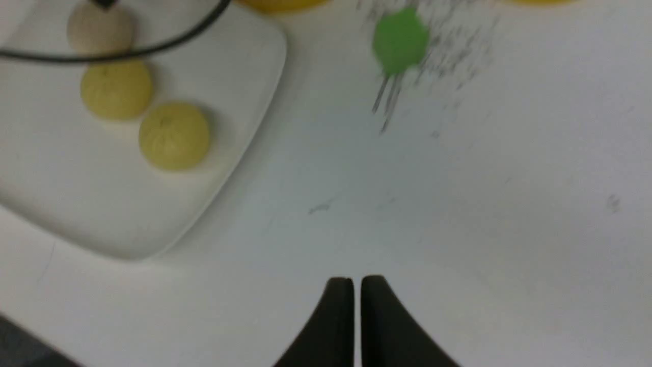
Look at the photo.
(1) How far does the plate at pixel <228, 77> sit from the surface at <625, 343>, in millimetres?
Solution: 367
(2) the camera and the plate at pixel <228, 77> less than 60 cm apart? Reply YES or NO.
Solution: YES
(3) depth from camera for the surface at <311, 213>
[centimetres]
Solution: 36.0
